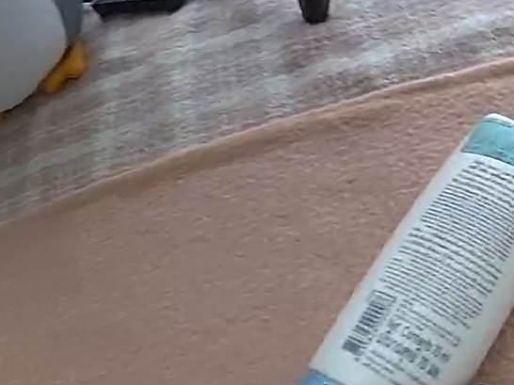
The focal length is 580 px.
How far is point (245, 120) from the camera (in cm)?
25.8
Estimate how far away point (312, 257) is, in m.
0.22
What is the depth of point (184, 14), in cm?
30.4
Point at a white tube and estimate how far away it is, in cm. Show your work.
Location: (422, 319)
Edges: (368, 272), (488, 347)
Size in pixels = sqrt((488 - 368)^2 + (347 - 272)^2) = 142 px
Physical size ≈ 4.4 cm
Distance from the camera = focal length * physical size / size in pixels = 580 * 4.4 / 142 = 18.0 cm
